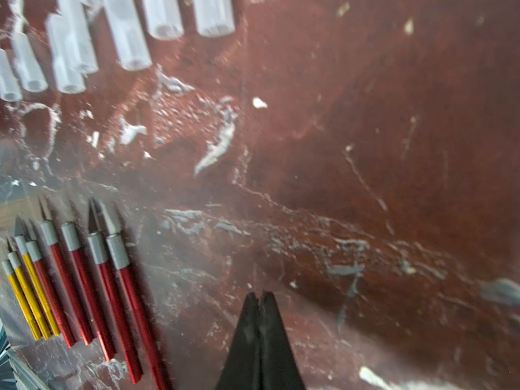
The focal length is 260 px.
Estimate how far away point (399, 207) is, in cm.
7.6
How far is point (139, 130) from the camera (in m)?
0.137
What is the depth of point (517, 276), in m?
0.065
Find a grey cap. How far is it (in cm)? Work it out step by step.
Location: (117, 249)
Edges: (112, 235), (123, 268)
Apparent size = √((123 − 112)² + (268 − 235)²) = 35 px
True size ≈ 2.1 cm
Distance = focal length × true size ÷ apparent size = 260 × 2.1 ÷ 35 = 15.6 cm
